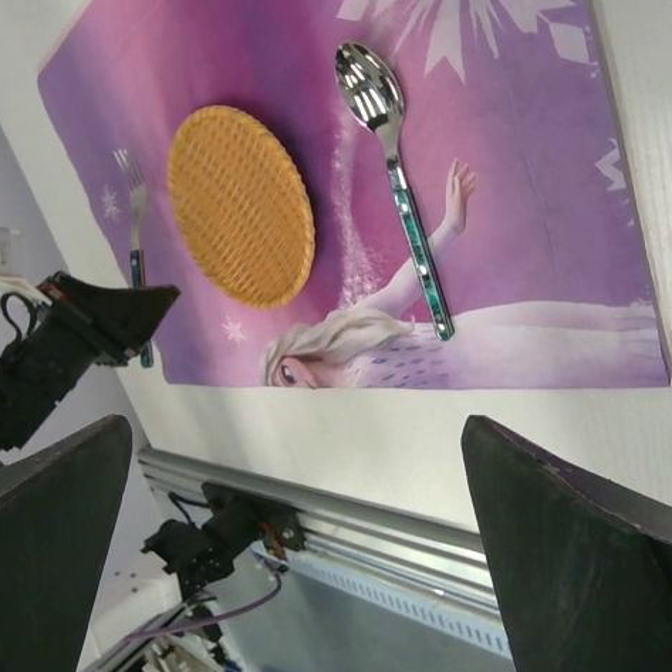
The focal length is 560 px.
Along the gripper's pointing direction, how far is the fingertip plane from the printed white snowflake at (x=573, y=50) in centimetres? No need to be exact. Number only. 22
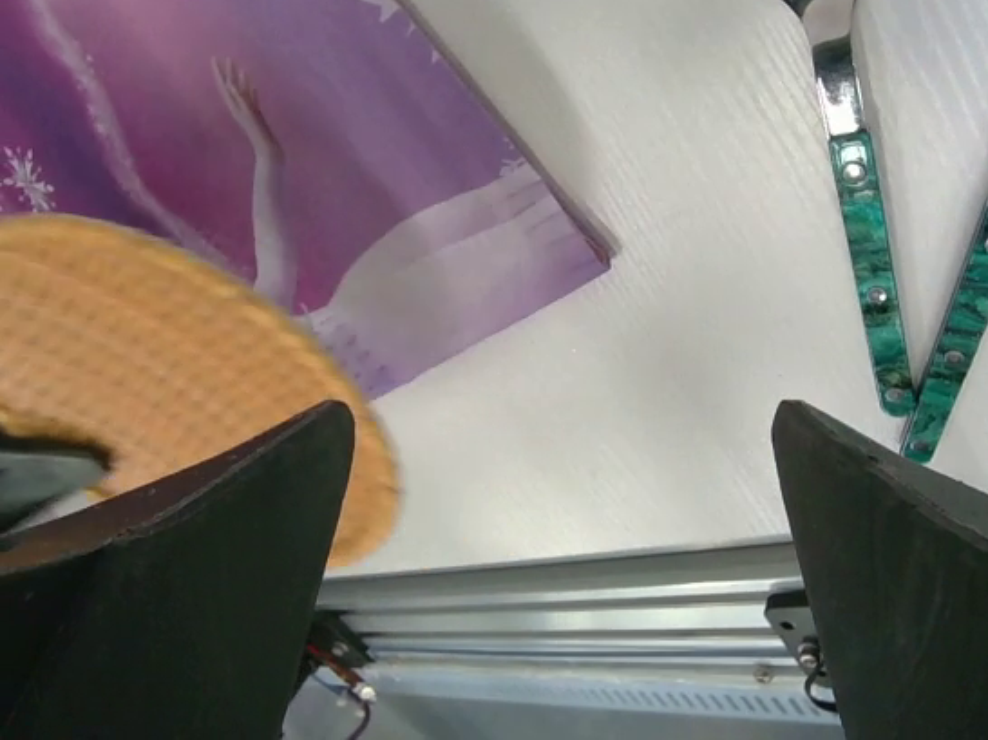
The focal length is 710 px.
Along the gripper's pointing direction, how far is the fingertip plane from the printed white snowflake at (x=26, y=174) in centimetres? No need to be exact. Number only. 23
